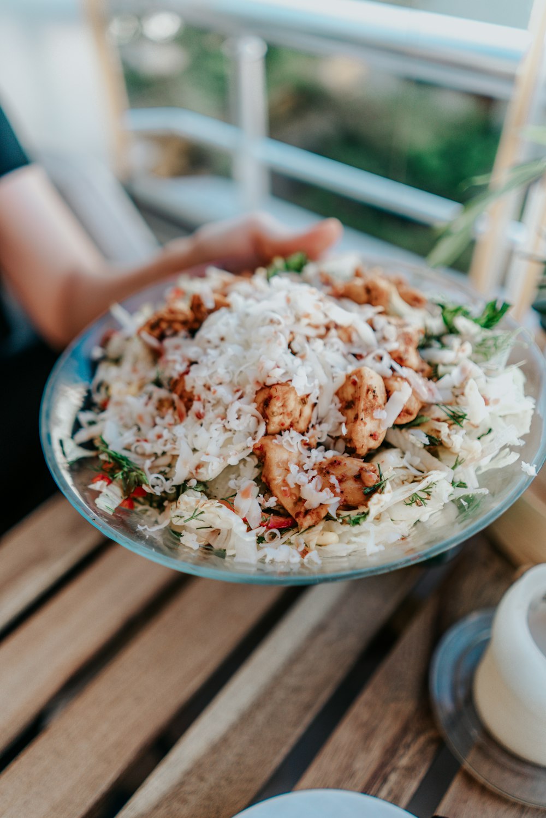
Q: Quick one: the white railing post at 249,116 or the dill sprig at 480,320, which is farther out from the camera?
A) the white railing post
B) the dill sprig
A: A) the white railing post
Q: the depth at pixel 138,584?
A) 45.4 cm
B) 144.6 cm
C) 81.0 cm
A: A) 45.4 cm
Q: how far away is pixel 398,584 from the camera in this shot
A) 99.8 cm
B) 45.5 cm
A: B) 45.5 cm
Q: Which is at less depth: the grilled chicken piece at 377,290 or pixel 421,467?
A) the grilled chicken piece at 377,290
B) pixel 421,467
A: B) pixel 421,467
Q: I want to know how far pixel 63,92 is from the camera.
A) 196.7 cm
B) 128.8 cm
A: B) 128.8 cm
